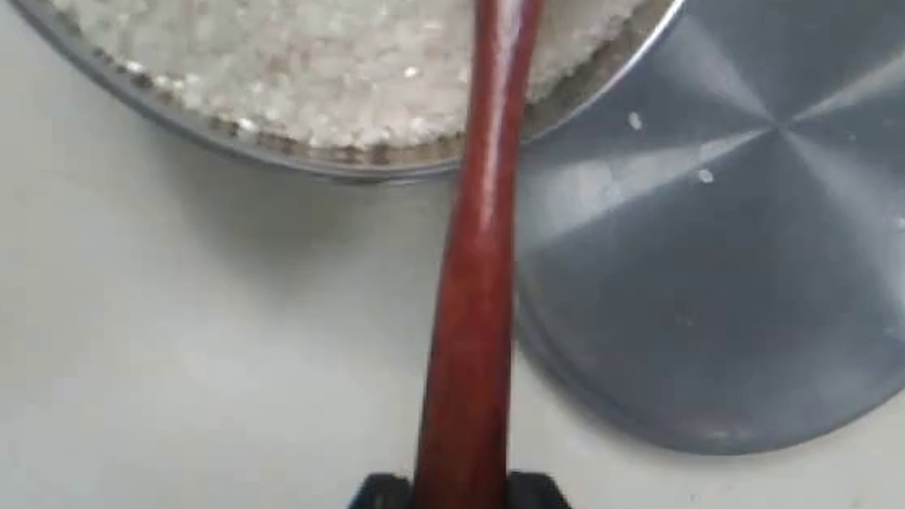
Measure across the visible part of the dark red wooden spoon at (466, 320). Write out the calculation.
True span ≈ 1.0 cm
Endpoints: (437, 318), (511, 324)
Span in the image = √((511 − 437)² + (324 − 318)²) = 74 px
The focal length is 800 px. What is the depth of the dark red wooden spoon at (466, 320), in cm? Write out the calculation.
Depth = focal length × true span ÷ span in the image = 800 × 1.0 ÷ 74 = 10.8 cm
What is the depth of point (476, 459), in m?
0.107
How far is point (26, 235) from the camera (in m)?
0.179
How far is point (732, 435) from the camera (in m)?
0.255
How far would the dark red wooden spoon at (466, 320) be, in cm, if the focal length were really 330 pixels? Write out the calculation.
Depth = focal length × true span ÷ span in the image = 330 × 1.0 ÷ 74 = 4.5 cm
